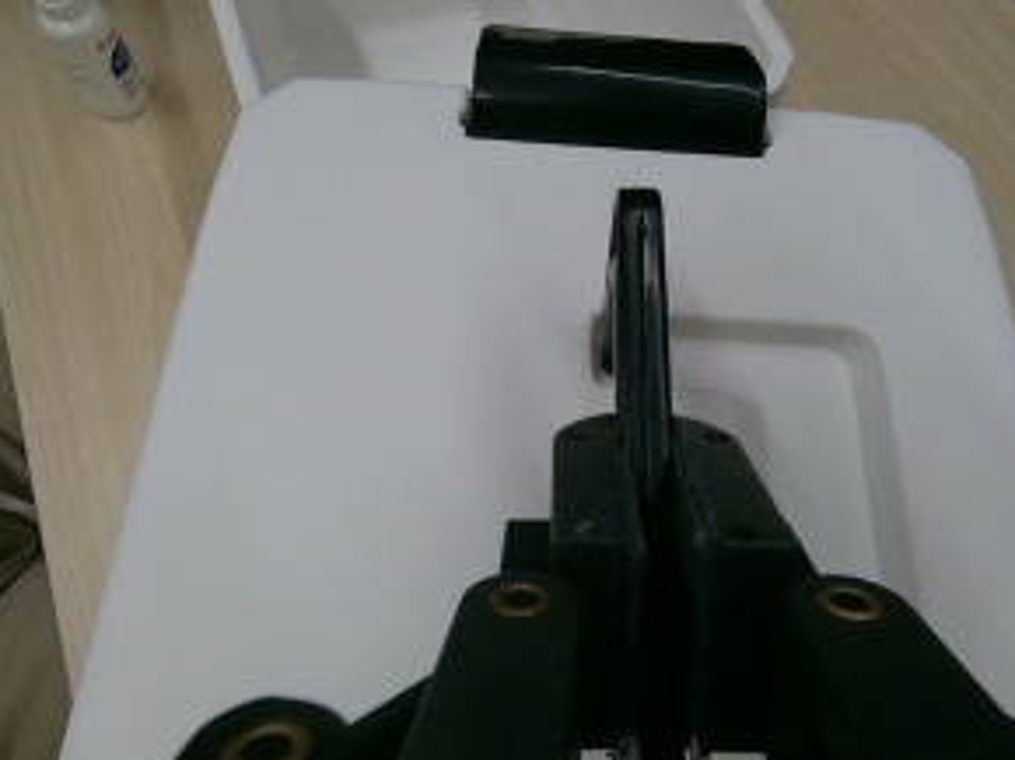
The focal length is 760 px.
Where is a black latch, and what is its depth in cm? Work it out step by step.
Pixel: (652, 96)
Endpoints: (473, 81), (763, 102)
Span in the image = √((763 - 473)² + (102 - 81)²) = 291 px
Physical span ≈ 6.4 cm
Distance = focal length · physical span / span in the image = 760 · 6.4 / 291 = 16.7 cm
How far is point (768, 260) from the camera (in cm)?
16.1
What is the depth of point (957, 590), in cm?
12.3
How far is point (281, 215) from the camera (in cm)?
16.2
